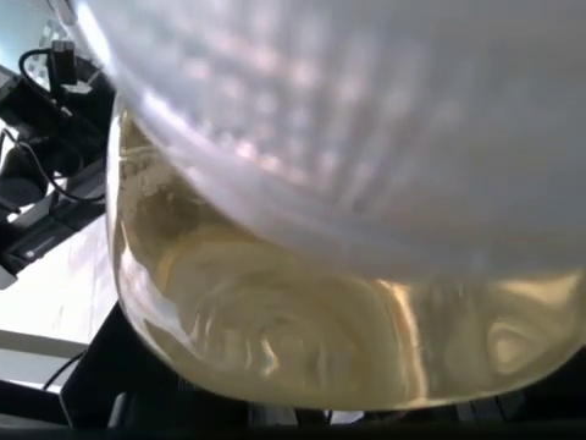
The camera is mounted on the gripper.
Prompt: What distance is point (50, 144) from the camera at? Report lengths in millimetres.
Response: around 518 millimetres

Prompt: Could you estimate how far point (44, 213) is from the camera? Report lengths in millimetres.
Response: around 588 millimetres

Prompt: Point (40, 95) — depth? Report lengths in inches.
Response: around 19.3 inches

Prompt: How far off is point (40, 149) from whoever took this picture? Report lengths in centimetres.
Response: around 51.9 centimetres

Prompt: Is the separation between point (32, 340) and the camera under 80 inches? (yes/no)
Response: yes

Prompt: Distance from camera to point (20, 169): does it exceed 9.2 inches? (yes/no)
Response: yes

